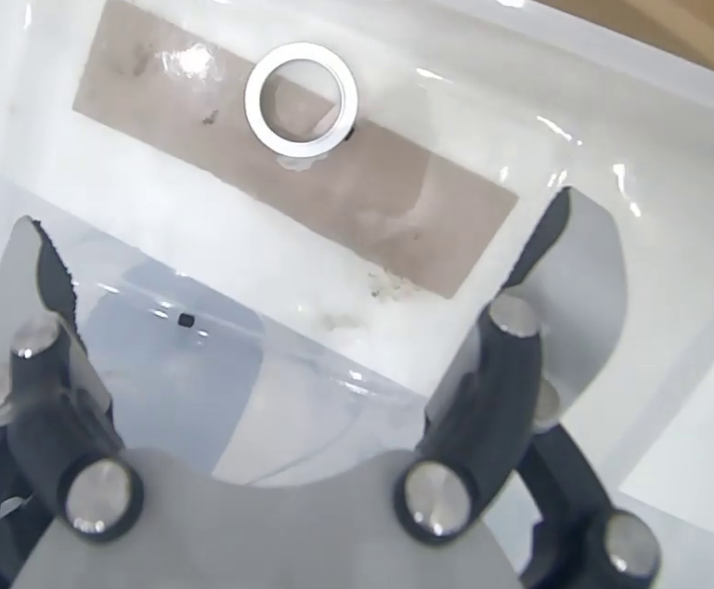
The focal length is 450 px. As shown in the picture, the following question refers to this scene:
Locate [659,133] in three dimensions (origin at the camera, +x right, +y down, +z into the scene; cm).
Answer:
(13.7, -7.2, 21.0)

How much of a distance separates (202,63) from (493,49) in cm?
13.1

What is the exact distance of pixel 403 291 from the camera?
24.0 cm

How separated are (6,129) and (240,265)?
0.469 ft

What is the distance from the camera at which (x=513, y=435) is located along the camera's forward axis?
0.078m

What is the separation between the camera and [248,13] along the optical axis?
0.173 m

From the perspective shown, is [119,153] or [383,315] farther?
[383,315]

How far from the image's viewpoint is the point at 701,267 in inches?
9.55

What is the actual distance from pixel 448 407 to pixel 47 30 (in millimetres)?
231

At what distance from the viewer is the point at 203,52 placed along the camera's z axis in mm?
179

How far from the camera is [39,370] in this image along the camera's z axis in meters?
0.073

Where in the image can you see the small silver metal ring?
[300, 50]

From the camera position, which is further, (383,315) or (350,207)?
(383,315)

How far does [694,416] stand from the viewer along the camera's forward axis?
283 mm

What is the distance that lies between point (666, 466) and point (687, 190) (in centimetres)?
16.4

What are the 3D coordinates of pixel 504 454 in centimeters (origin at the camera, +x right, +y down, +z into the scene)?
(2.2, 2.3, 7.6)

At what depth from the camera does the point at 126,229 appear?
218 millimetres

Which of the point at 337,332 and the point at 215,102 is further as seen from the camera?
the point at 337,332
